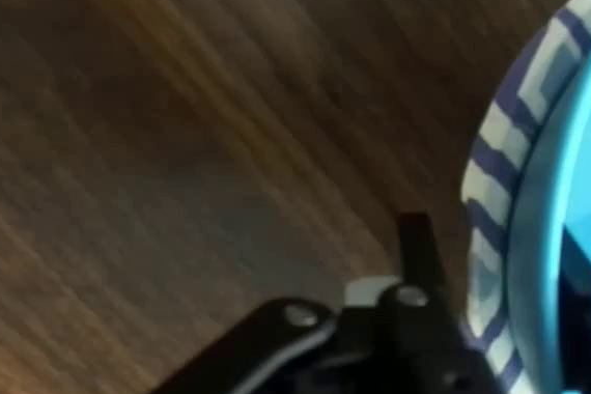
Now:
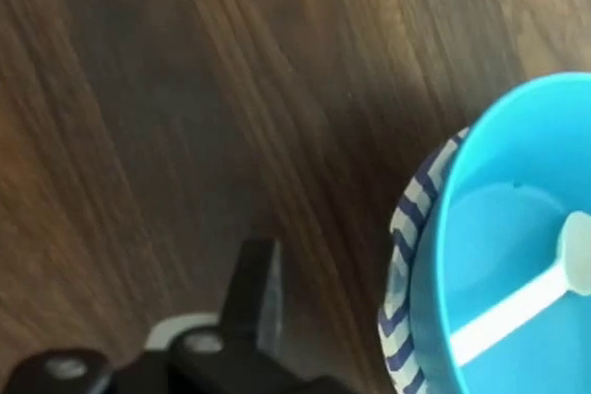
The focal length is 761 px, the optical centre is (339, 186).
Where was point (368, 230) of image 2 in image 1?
[415, 169]
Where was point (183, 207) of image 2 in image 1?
[102, 223]
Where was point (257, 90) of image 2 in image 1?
[172, 1]
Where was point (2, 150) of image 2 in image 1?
out of view
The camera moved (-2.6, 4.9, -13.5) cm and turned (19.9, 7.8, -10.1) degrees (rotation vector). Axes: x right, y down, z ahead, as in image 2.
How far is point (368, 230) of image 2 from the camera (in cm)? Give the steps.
Match in image 1: (415, 169)
Lens distortion: small
With the camera's turn undone = (415, 169) rotated by (-19.9, -7.8, 10.1) degrees = (290, 446)
Shift in y = 446 − 230 = 216 px
Pixels from centre = 446 − 186 = 260 px
Depth = (focal length × move down − pixels from centre × move ahead) ÷ shift = (761 × 4.9 − 260 × (-13.5)) ÷ 216 = (3728.9 − (-3510)) ÷ 216 = 7238.9 ÷ 216 = 33.5 cm
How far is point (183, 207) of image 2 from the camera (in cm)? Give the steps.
Match in image 1: (102, 223)
Lens distortion: small
With the camera's turn undone = (102, 223) rotated by (-19.9, -7.8, 10.1) degrees = (-69, 453)
Shift in x = -69 − 183 = -252 px
Pixels from centre = -69 − 339 = -408 px
Depth = (focal length × move right − pixels from centre × move ahead) ÷ shift = (761 × (-2.6) − (-408) × (-13.5)) ÷ (-252) = (-1978.6 − 5508) ÷ (-252) = -7486.6 ÷ (-252) = 29.7 cm
